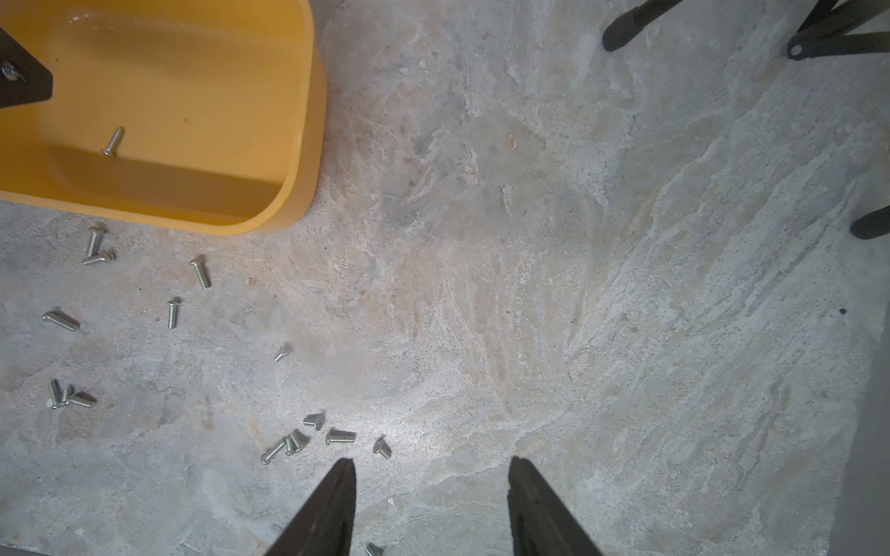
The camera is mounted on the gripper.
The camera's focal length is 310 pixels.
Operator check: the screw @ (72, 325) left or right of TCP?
left
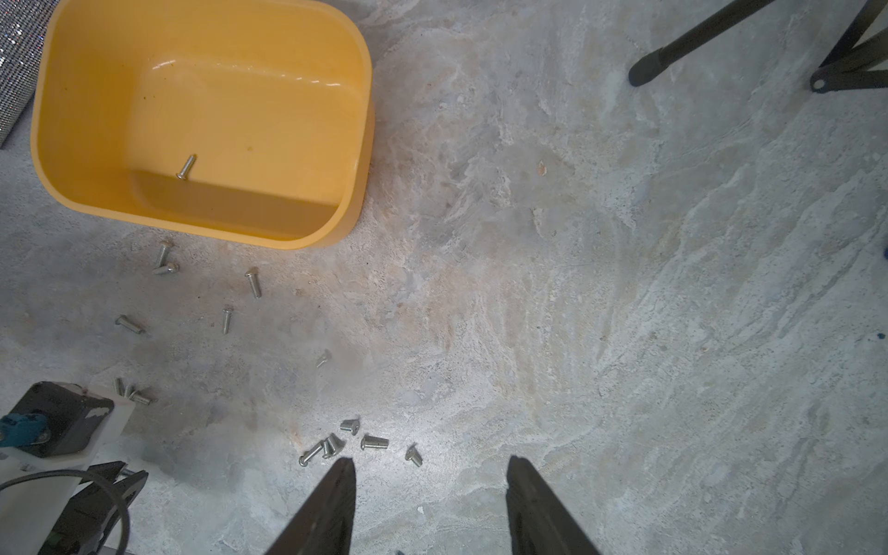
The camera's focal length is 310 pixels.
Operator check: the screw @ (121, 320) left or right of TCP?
left
